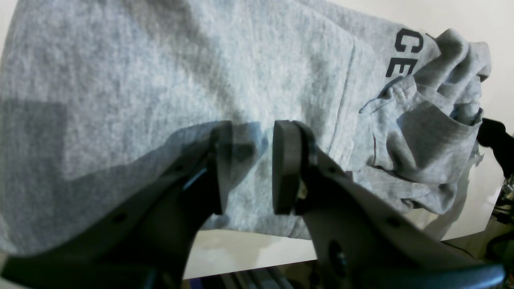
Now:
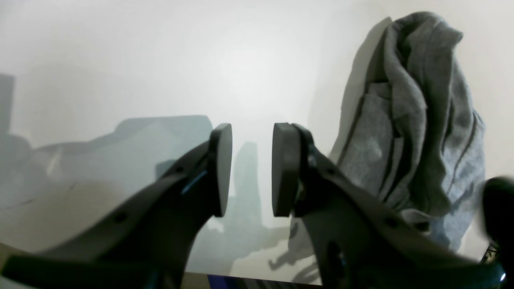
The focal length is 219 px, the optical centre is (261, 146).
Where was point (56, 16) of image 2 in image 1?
out of view
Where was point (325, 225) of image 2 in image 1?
on the gripper
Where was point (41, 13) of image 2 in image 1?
out of view
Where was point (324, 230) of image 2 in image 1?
on the gripper
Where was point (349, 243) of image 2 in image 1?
on the gripper
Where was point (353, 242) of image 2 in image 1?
on the gripper
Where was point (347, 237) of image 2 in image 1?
on the gripper
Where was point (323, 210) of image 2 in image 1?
on the gripper
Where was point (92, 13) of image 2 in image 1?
out of view
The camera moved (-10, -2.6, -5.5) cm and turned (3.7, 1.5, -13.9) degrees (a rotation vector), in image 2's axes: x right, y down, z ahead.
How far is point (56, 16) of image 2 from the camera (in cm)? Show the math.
In image 1: out of view, so can't triangulate
Estimated depth ≈ 12.1 cm
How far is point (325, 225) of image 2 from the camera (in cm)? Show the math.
In image 1: it moves with the camera, so can't triangulate
Estimated depth ≈ 8.0 cm
